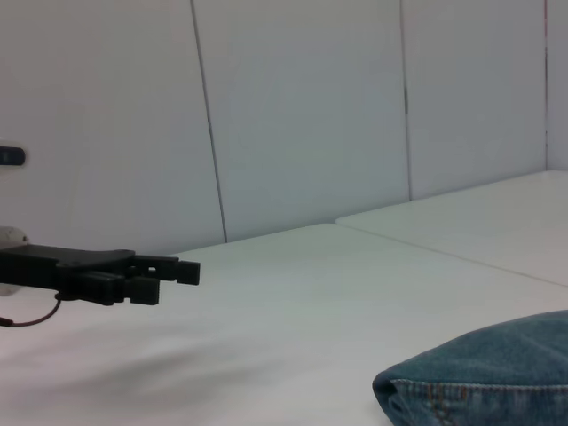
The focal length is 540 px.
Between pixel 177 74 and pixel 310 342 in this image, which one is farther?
pixel 177 74

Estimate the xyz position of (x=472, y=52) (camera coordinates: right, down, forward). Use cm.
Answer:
(34.0, -30.1, 100.9)

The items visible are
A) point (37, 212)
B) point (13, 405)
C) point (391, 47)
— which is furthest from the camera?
point (391, 47)

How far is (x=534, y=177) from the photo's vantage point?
1.127 m

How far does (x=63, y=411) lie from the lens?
408 mm

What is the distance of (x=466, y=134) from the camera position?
1042 mm

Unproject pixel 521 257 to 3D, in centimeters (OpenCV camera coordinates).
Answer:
(27.6, 5.2, 64.6)

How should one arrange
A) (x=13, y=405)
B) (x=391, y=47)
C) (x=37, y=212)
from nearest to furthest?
(x=13, y=405), (x=37, y=212), (x=391, y=47)

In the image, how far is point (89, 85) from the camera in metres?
0.745

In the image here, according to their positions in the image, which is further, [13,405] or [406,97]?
[406,97]

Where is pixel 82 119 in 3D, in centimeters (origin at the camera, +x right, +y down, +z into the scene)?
(-28.6, -13.2, 75.1)

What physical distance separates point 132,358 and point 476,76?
2.710 feet

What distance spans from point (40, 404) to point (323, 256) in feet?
1.334

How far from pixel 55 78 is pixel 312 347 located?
0.517 meters

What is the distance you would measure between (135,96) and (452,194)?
2.036ft

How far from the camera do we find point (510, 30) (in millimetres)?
1035

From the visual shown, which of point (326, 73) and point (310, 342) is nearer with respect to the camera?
point (310, 342)

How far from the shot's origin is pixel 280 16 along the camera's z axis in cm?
83.9

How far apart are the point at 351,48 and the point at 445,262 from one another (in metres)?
0.423

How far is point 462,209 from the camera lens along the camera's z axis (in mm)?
932

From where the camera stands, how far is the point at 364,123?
0.941 m

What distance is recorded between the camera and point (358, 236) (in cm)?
82.8

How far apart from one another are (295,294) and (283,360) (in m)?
0.157
